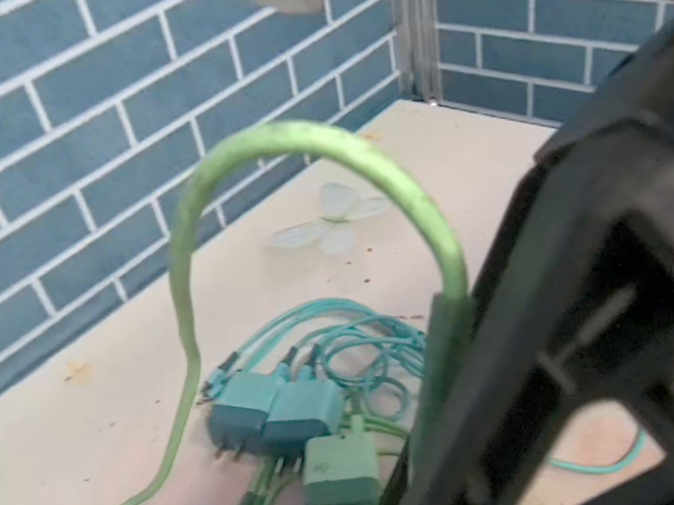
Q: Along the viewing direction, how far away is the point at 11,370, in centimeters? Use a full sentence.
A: The z-distance from the camera to the point at 11,370 is 54.5 cm.
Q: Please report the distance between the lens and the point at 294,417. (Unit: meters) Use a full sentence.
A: The distance from the camera to the point at 294,417 is 0.392 m.
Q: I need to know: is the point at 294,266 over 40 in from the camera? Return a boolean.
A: False
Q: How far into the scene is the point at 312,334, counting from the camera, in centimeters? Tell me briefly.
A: The depth of the point at 312,334 is 48.3 cm.
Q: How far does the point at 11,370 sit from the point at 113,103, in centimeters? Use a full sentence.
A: The actual distance between the point at 113,103 and the point at 11,370 is close to 22.0 cm.
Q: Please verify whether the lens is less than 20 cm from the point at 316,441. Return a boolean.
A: False
